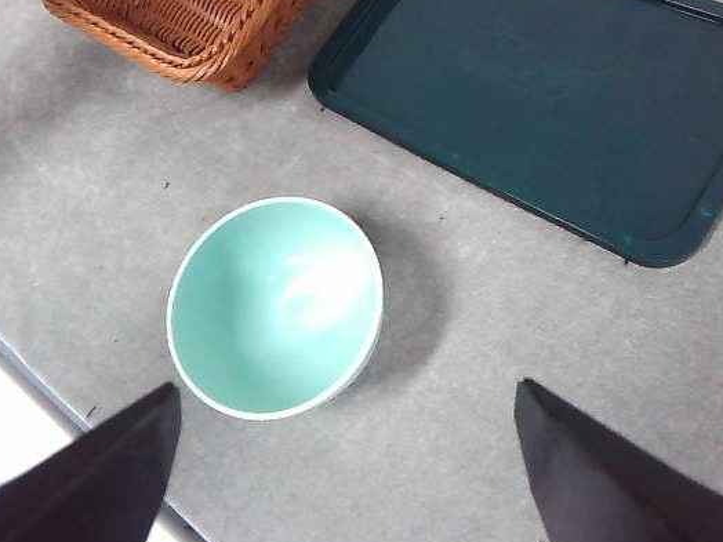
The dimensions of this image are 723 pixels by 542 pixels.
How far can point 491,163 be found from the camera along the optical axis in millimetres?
372

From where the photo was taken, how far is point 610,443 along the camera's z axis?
0.095m

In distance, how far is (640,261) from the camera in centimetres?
33.1

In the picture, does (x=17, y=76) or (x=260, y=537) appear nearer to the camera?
(x=260, y=537)

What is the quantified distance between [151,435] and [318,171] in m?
0.315

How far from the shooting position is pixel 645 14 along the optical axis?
37.7cm

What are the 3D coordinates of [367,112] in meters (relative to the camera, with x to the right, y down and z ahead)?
(0.004, -0.104, 0.404)

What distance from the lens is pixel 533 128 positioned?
37.2cm

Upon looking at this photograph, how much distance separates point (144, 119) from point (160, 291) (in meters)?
0.141

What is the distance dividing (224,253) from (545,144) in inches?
7.81

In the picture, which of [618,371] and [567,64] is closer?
[618,371]

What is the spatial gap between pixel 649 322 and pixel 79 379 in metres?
0.341

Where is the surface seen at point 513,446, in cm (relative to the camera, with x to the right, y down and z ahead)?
(7.8, 8.9, 32.3)

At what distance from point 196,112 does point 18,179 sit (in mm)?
152

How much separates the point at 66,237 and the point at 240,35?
193mm

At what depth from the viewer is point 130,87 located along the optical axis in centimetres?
47.4

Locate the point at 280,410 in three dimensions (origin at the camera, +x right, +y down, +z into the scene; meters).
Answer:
(-0.039, 0.068, 0.304)

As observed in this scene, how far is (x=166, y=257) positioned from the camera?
0.416m

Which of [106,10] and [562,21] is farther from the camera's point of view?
[106,10]

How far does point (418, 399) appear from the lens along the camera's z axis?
343 mm

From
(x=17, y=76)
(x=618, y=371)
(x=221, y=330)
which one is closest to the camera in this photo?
(x=618, y=371)

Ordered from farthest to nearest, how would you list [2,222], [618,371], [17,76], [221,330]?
[17,76], [2,222], [221,330], [618,371]

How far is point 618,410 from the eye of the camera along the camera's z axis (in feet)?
1.034
